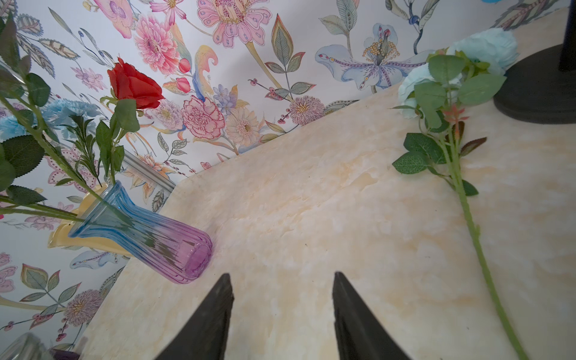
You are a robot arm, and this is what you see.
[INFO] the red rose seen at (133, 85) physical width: 4.0 cm
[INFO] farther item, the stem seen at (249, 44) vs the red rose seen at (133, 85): the stem
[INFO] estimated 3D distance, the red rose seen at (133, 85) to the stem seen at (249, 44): 24.1 cm
